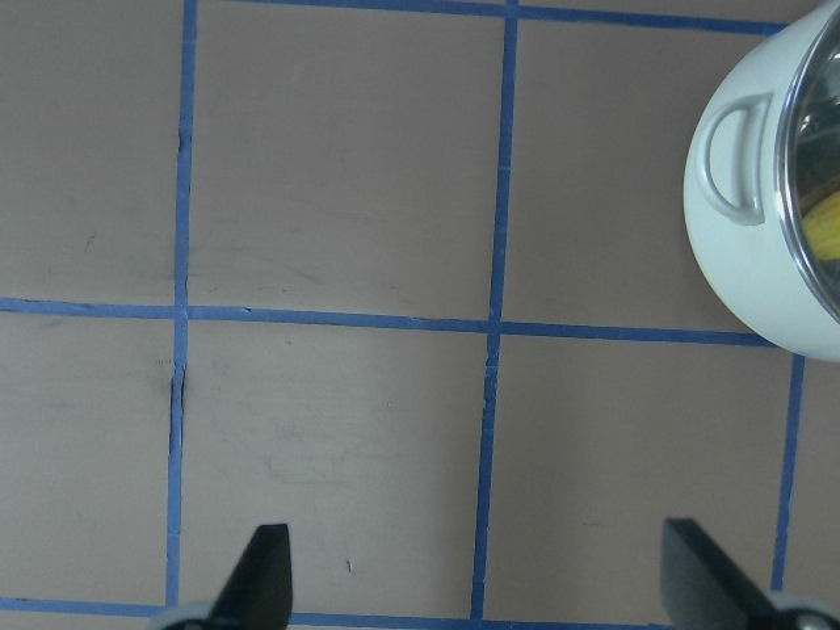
Which way should the end effector shift to line up with the corn, left or right? Return JSON.
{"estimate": "right"}
What is the forward (approach-axis) distance from the jaw tips to the corn in cm? No need to be exact. Return JSON.
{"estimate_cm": 26}
